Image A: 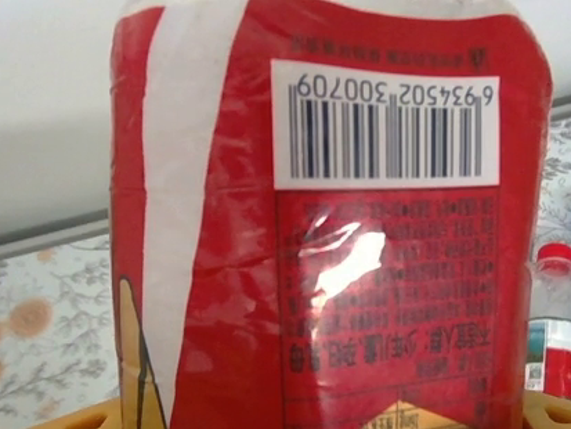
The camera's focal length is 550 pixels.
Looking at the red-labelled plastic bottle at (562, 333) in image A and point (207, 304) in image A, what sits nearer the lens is point (207, 304) in image A.
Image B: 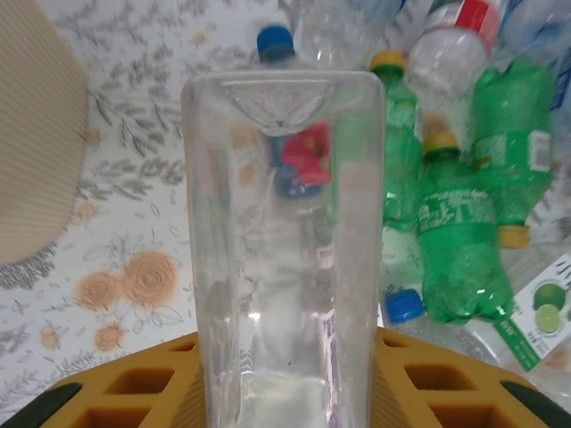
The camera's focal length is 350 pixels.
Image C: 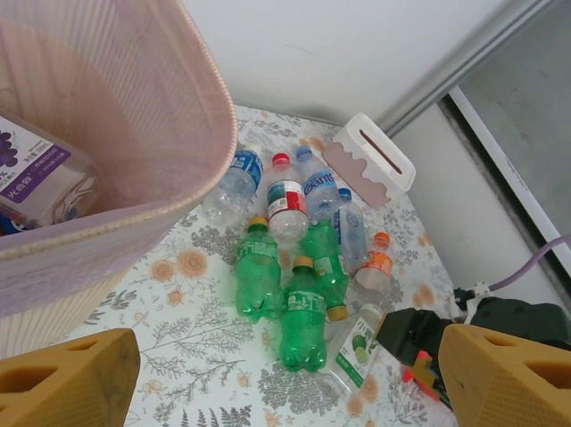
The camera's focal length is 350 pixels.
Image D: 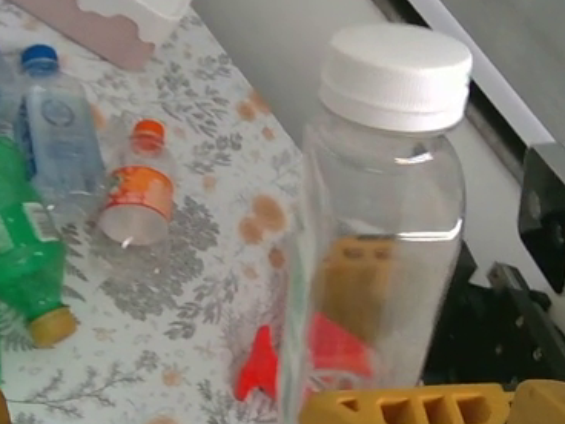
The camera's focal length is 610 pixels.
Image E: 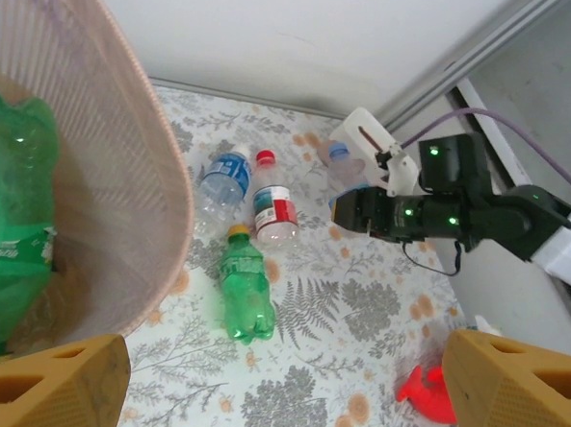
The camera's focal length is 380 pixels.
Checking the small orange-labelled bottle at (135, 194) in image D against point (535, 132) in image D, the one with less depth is the small orange-labelled bottle at (135, 194) in image D.
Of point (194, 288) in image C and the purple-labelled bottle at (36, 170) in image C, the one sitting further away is point (194, 288) in image C.
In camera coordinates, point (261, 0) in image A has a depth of 59 mm.
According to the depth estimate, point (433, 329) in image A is 64 mm from the camera.
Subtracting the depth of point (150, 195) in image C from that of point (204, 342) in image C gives 184 mm.
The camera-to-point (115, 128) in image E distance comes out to 219 mm.
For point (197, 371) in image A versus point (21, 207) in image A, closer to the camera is point (197, 371) in image A.
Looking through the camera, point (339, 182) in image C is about 755 mm away.
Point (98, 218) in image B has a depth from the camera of 293 mm.
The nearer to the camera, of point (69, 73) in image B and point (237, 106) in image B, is point (237, 106) in image B.
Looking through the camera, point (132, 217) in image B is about 296 mm away.
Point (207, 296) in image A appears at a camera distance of 61 mm.
